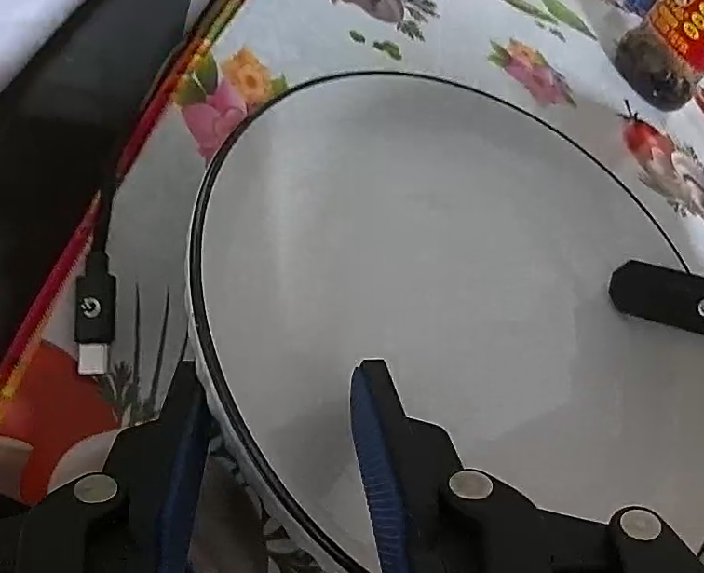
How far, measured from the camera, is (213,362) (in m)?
0.109

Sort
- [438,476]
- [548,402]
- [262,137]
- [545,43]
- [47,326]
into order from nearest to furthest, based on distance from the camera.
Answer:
[438,476] → [47,326] → [262,137] → [548,402] → [545,43]

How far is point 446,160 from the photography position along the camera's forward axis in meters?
0.190

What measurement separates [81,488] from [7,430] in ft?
0.179

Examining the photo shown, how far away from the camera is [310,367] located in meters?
0.142

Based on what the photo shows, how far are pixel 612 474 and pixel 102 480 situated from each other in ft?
0.469

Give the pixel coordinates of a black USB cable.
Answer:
(93, 315)

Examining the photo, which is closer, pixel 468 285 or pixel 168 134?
pixel 168 134

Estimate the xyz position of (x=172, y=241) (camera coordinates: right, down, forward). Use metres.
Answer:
(-0.049, -0.012, 0.150)

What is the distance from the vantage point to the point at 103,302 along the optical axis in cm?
12.9

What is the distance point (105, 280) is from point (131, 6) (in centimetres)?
25.0

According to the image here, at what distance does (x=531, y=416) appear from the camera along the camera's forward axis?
0.165 metres

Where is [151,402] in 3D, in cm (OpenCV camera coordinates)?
(-4.8, 2.9, 13.1)

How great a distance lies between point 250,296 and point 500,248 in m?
0.094

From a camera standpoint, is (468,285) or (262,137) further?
(468,285)

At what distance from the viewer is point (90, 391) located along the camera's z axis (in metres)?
0.125

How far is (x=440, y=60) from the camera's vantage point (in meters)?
0.253

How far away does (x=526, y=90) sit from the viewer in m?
0.271

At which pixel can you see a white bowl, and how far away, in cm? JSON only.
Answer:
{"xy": [466, 306], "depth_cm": 17.6}
